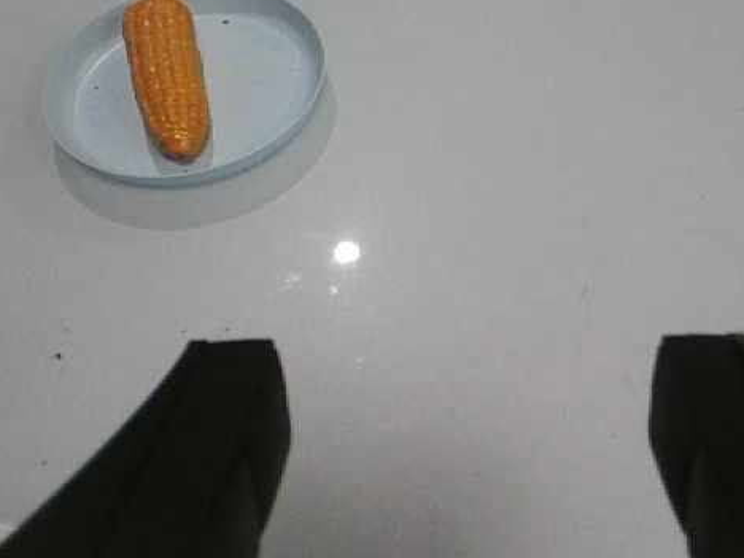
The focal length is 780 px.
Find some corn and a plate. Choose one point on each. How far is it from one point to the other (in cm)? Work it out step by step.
Corn: pixel (162, 53), depth ~ 50.2 cm
Plate: pixel (261, 51), depth ~ 56.2 cm
Difference in the image plane ~ 5.0 cm
Depth difference = 56.2 - 50.2 = 6.0 cm
Straight-line distance = sqrt(difference in the image plane**2 + depth difference**2) = sqrt(5.0**2 + 6.0**2) = 7.8 cm
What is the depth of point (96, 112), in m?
0.525
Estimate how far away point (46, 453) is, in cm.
38.9
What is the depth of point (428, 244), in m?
0.462
